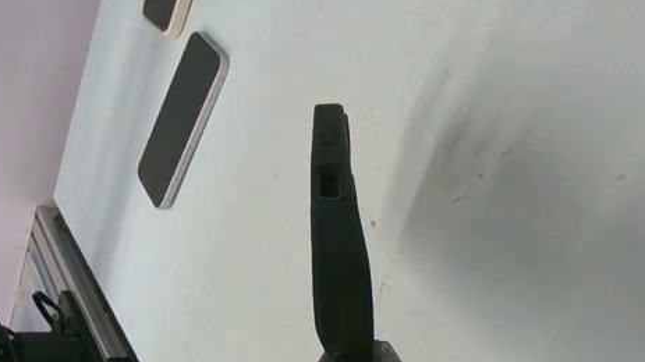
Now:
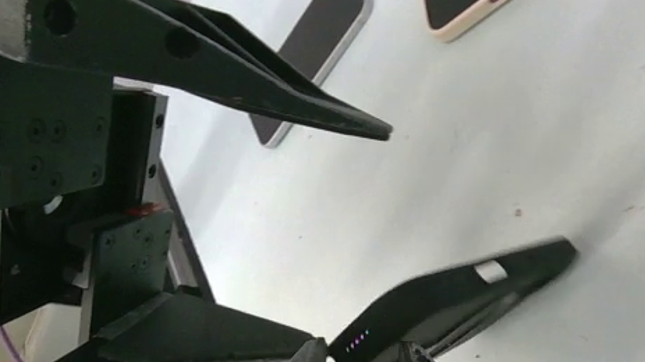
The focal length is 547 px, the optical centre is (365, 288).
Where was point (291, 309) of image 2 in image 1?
[206, 358]
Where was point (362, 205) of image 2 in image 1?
[249, 245]
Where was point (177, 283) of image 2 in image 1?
[105, 354]
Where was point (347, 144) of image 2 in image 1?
[229, 192]
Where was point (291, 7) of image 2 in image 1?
[163, 75]
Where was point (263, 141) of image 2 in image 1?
[157, 203]
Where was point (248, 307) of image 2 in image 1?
[171, 361]
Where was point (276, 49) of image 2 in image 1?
[156, 116]
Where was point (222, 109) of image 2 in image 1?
[119, 181]
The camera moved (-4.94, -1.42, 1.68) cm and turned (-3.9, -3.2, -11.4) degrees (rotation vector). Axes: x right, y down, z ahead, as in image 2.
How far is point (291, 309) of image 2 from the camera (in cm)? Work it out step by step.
Match in image 1: (206, 358)
Lens distortion: small
Without the rotation = (206, 358) rotated by (3.9, 3.2, 11.4) degrees = (232, 291)
Parallax in x = 232 − 291 = -59 px
Pixels from centre = 232 − 365 = -133 px
Depth = (focal length × move right − pixels from centre × move ahead) / parallax = (547 × (-4.94) − (-133) × 1.68) / (-59) = (-2702.18 − (-223.44)) / (-59) = -2478.74 / (-59) = 42.0 cm
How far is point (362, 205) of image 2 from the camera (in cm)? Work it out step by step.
Match in image 1: (249, 245)
Lens distortion: small
Without the rotation = (249, 245) rotated by (3.9, 3.2, 11.4) degrees = (294, 189)
Parallax in x = 294 − 362 = -68 px
Pixels from centre = 294 − 365 = -71 px
Depth = (focal length × move right − pixels from centre × move ahead) / parallax = (547 × (-4.94) − (-71) × 1.68) / (-68) = (-2702.18 − (-119.28)) / (-68) = -2582.9 / (-68) = 38.0 cm
